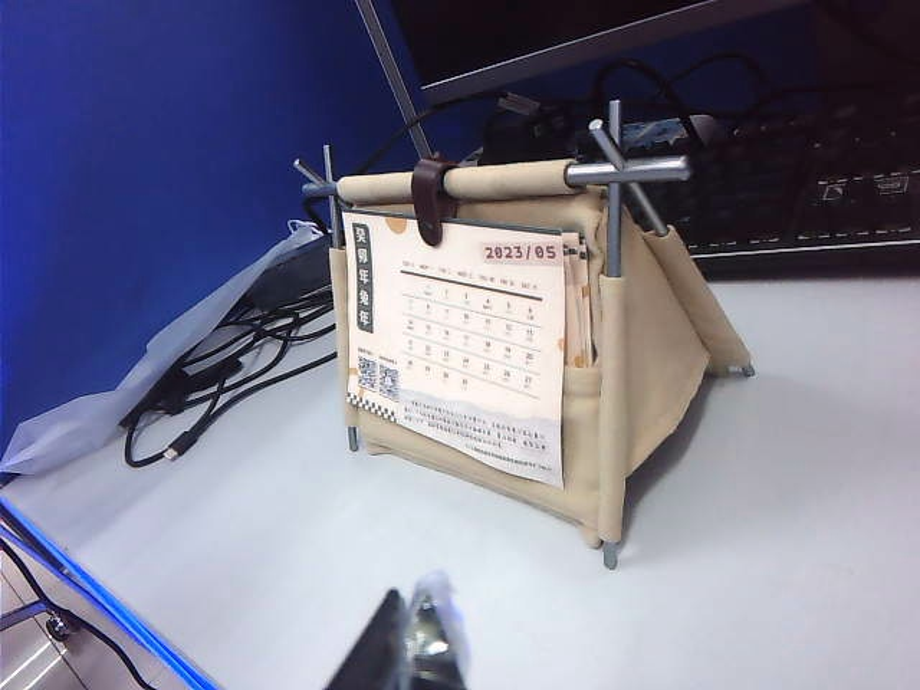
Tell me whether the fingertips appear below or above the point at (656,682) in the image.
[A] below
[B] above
B
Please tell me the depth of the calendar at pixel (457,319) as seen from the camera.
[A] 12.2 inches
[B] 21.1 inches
A
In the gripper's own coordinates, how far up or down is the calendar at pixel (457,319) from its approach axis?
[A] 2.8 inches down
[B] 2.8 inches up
A
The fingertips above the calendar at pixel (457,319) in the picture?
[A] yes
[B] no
B
